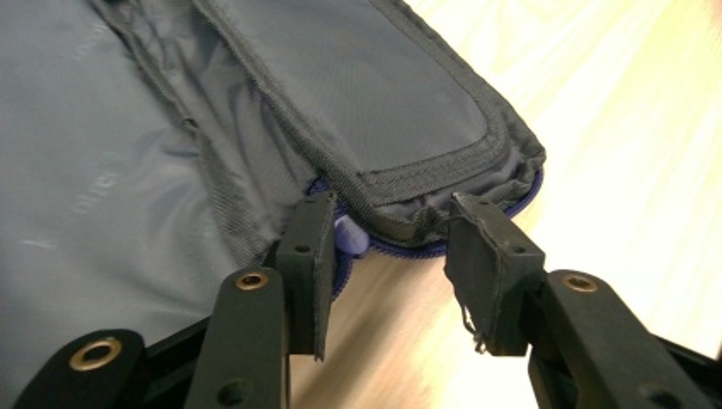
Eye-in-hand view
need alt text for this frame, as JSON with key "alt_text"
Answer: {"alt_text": "Black gripper jaws held open at the corner of a grey fabric item on a light wood-look surface"}
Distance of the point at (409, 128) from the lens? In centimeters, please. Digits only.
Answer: 17.0
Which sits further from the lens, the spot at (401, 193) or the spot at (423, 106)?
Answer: spot at (423, 106)
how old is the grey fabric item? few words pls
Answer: Can't tell from a photo.
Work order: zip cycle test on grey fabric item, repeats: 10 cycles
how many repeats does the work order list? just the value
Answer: 10 cycles
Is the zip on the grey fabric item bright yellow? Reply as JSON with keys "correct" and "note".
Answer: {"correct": false, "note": "The zip is blue/purple, not yellow."}
